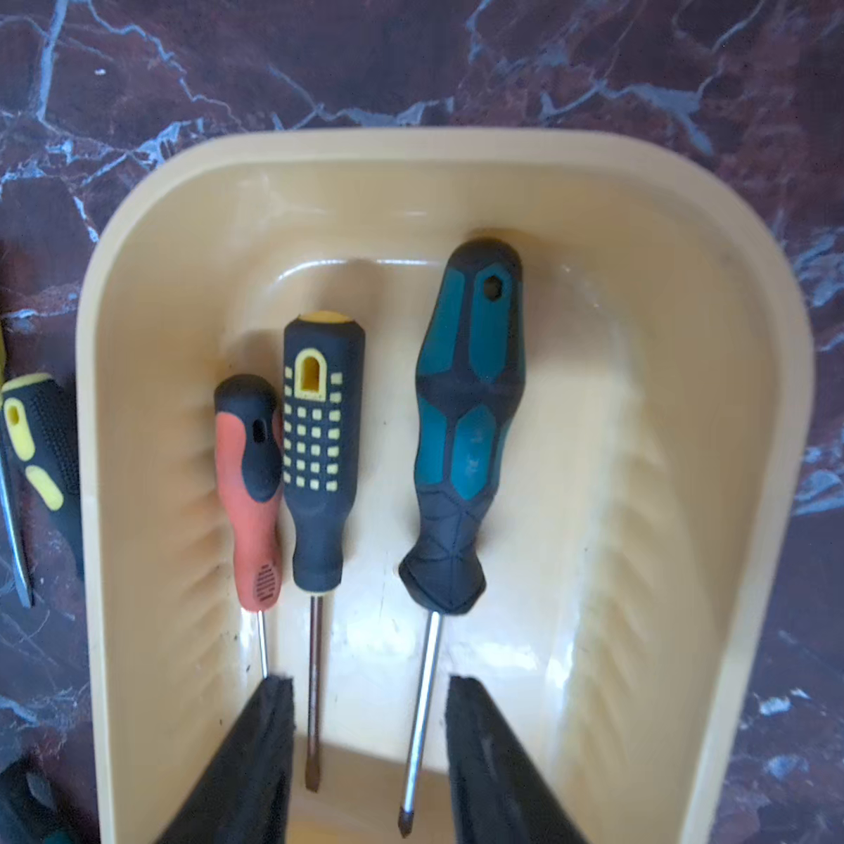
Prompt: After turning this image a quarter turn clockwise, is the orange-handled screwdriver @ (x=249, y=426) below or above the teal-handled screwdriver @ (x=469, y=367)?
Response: Above.

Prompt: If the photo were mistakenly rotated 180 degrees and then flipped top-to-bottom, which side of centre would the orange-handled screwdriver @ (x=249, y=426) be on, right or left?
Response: Right.

